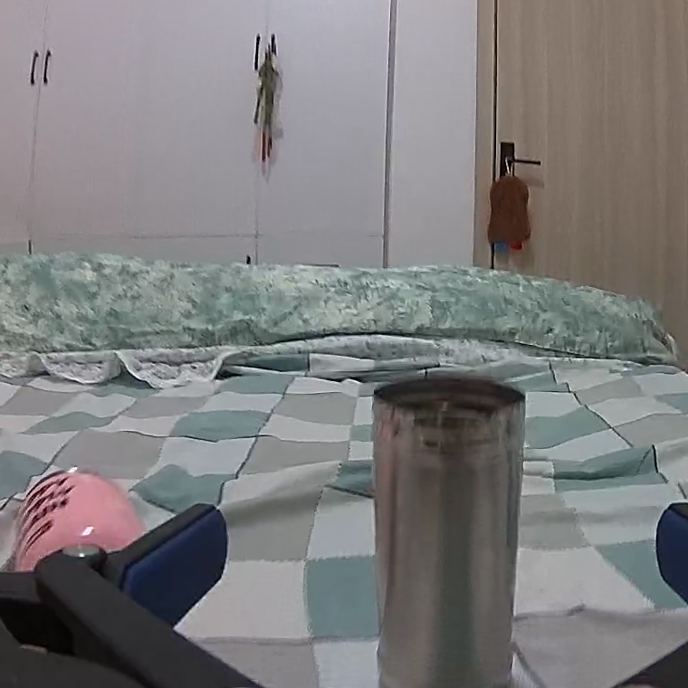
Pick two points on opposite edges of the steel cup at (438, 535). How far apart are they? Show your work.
Physical size ≈ 6.0 cm
Edges: (375, 535), (518, 535)
Size in pixels = 518 - 375 = 143 px
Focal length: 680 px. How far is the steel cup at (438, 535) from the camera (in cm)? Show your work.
Depth = focal length × physical size / size in pixels = 680 × 6.0 / 143 = 28.5 cm
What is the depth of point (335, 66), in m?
2.212
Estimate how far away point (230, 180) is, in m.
2.208
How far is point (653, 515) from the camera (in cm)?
50.6
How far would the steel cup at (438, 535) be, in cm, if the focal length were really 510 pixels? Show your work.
Depth = focal length × physical size / size in pixels = 510 × 6.0 / 143 = 21.4 cm
